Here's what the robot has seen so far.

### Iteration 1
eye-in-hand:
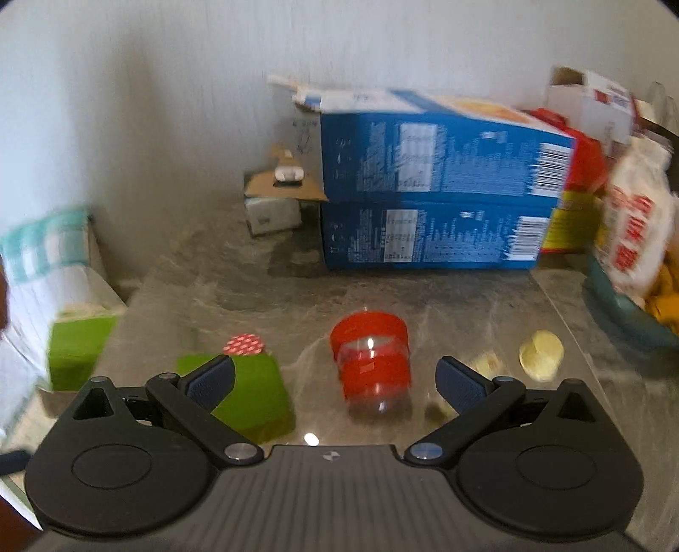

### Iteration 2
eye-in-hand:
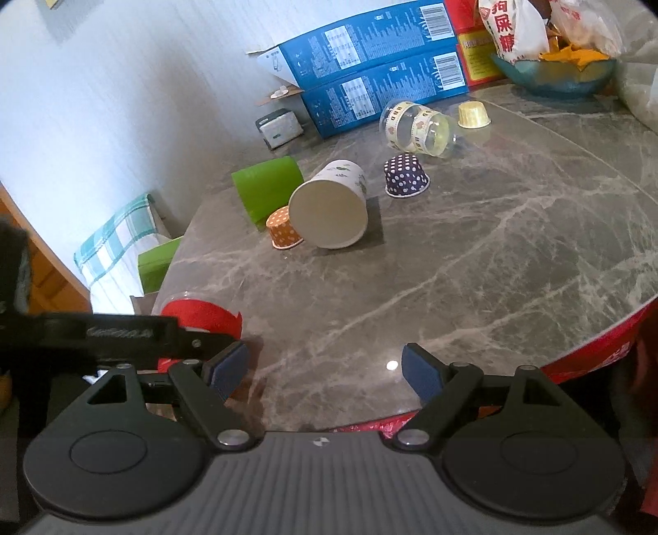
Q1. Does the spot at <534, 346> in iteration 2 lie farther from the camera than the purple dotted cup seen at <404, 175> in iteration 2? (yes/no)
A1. No

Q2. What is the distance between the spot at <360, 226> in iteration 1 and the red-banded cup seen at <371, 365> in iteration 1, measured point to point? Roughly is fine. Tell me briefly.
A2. My estimate is 18 centimeters.

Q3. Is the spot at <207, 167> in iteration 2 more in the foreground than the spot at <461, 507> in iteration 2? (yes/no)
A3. No

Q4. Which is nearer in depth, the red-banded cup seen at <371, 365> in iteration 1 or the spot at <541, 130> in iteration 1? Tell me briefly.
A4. the red-banded cup seen at <371, 365> in iteration 1

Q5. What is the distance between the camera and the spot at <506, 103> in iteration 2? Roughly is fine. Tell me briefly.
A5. Approximately 36 centimeters.

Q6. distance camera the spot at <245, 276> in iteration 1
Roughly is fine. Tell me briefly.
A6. It's roughly 41 centimeters from the lens.

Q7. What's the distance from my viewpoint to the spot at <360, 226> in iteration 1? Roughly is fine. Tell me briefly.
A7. Somewhere near 36 centimeters.

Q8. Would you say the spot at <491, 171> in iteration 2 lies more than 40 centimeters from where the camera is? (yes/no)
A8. No

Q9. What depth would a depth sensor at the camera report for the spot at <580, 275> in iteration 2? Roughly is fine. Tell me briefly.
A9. It's roughly 15 centimeters from the lens.

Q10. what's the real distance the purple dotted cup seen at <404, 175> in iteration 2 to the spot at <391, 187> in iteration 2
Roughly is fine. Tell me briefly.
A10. Close to 2 centimeters.

